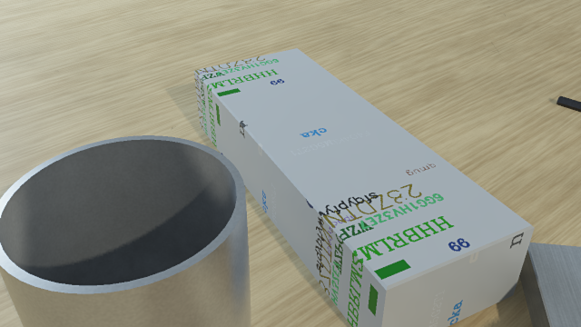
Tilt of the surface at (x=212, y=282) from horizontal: 90 deg
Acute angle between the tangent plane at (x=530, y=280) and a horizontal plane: 90 deg
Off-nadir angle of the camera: 55 deg
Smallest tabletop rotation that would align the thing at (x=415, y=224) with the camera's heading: 27 deg
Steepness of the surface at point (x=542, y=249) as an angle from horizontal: 0 deg
